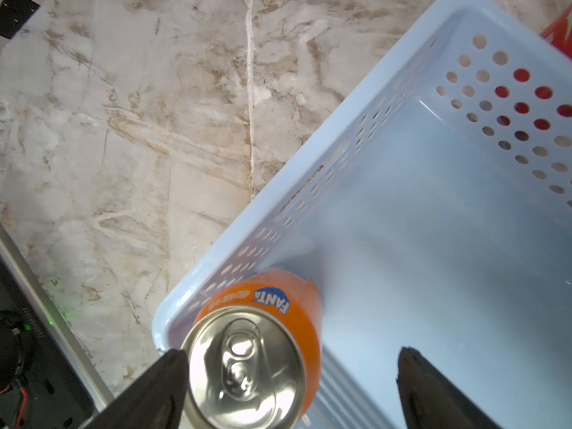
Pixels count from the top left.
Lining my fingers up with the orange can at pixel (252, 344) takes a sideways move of 0.02 m left.
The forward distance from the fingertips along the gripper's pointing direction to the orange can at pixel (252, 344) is 0.01 m.
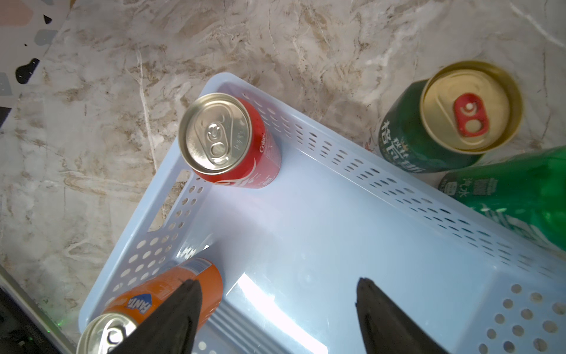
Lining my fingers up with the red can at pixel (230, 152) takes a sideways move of 0.03 m left.
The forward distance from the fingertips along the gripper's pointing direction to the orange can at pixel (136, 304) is 0.03 m.
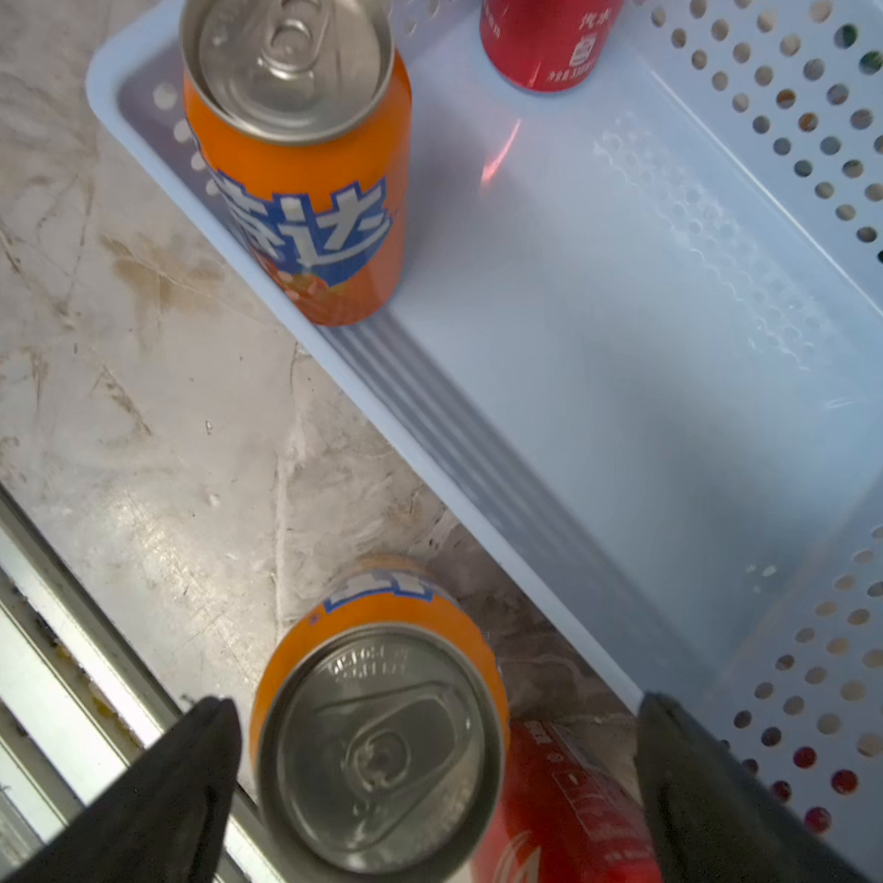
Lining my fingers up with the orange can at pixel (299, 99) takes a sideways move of 0.04 m left.
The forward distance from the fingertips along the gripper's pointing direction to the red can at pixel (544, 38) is 0.22 m.
